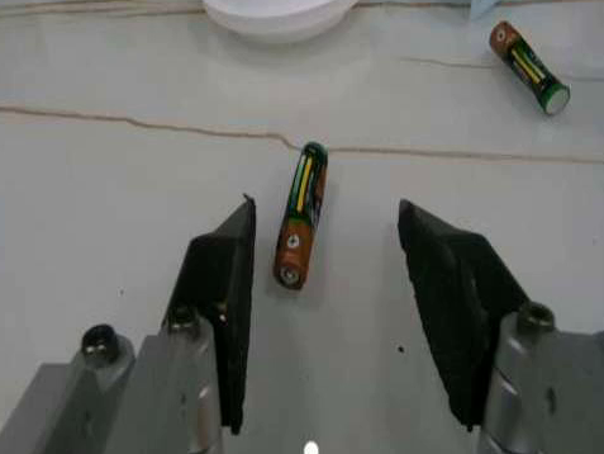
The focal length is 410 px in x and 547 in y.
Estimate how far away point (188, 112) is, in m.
0.18
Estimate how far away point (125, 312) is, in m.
0.12
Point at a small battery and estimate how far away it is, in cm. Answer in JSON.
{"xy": [300, 216], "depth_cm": 12.5}
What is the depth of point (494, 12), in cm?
19.9
